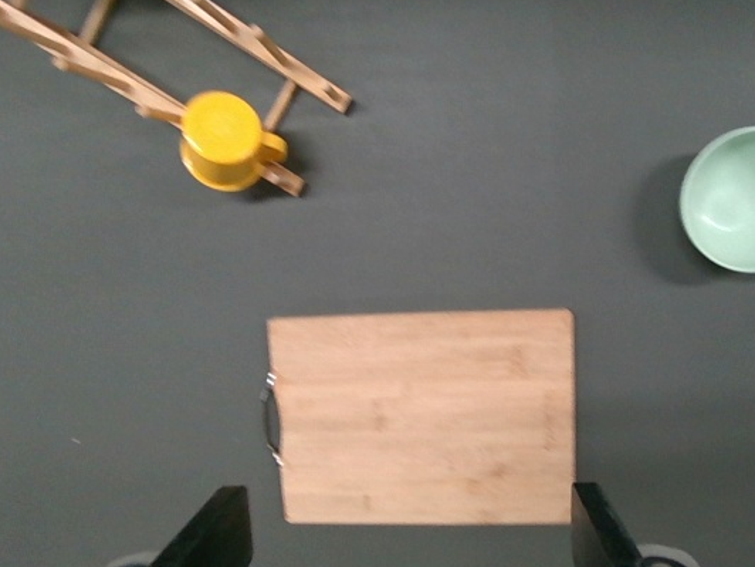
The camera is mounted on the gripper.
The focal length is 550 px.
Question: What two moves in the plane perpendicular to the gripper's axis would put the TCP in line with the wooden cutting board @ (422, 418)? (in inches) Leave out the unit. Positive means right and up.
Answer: [-0.7, -3.7]

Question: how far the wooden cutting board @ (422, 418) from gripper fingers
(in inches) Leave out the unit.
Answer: 17.7

